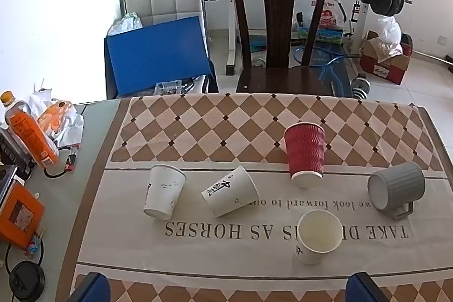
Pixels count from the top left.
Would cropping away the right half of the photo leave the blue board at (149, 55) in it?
Yes.

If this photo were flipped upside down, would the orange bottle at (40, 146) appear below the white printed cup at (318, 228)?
Yes.

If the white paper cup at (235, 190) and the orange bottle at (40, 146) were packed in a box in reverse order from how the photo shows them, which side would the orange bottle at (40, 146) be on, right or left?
Right.

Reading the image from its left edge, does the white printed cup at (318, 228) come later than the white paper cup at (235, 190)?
Yes.

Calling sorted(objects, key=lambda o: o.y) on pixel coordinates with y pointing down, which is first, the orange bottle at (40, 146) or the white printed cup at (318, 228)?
The orange bottle.

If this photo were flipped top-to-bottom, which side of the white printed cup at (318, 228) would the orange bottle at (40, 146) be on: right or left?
Left.

